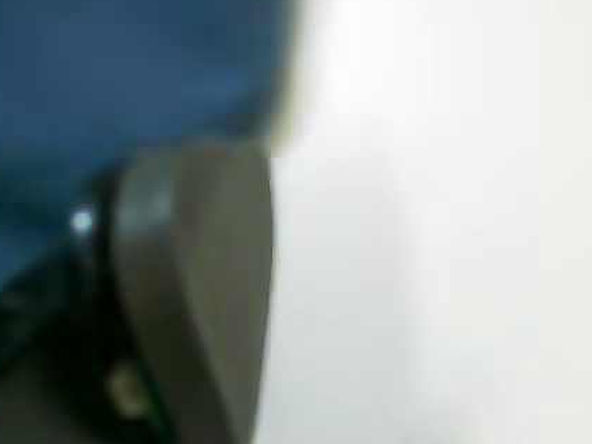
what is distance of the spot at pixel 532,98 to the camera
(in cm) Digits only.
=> 19
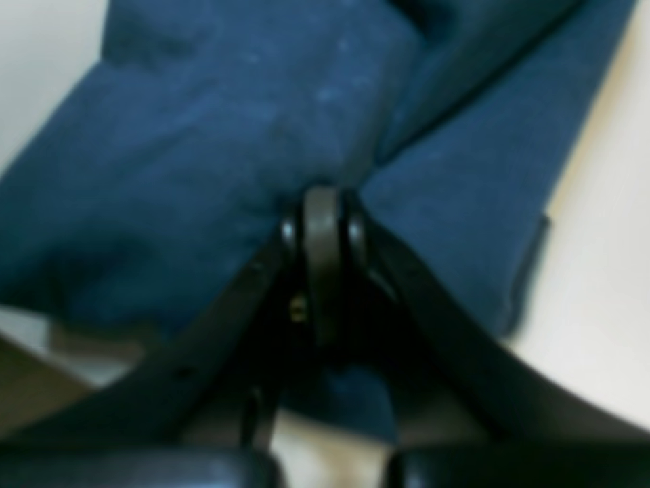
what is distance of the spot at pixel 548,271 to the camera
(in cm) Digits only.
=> 13
